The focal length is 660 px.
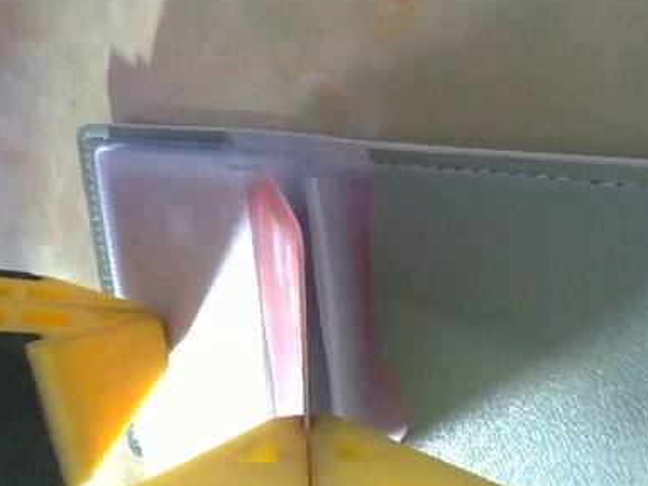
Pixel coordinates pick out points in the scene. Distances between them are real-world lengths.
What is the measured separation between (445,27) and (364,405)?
0.240ft

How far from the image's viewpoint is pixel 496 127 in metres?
0.106

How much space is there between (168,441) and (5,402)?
70 mm

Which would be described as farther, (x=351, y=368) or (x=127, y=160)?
(x=127, y=160)

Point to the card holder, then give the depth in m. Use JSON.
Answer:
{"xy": [547, 293], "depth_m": 0.106}

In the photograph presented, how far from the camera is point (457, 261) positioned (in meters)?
0.115

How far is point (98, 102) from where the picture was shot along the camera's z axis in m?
0.182

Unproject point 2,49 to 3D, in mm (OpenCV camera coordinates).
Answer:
(-109, -65, 213)

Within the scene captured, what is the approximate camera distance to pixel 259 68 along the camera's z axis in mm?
137

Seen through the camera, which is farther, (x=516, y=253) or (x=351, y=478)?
(x=516, y=253)

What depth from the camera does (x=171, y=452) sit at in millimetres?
193

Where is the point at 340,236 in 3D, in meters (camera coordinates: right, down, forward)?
(0.003, -0.001, 0.125)

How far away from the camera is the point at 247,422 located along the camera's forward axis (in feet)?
0.520

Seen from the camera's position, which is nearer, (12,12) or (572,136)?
(572,136)

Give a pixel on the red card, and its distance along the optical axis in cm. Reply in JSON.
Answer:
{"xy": [283, 293], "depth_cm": 13.5}

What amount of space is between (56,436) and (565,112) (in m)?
0.113

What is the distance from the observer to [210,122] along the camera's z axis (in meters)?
0.152

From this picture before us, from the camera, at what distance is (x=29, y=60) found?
20.2 centimetres

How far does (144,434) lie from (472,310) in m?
0.128
